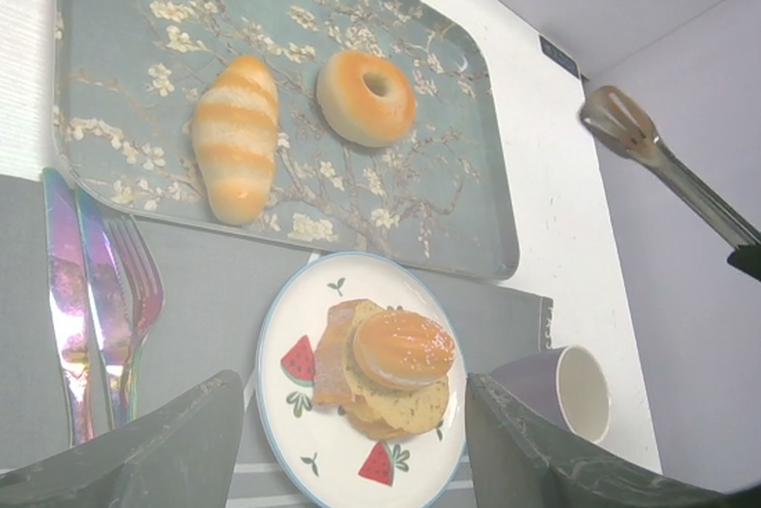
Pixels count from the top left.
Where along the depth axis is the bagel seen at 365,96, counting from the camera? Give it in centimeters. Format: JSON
{"value_cm": 44.3}
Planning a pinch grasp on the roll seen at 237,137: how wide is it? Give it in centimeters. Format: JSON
{"value_cm": 5.8}
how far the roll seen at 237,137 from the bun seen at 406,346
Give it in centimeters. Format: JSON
{"value_cm": 17.9}
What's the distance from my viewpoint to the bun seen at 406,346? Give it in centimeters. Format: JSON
{"value_cm": 36.8}
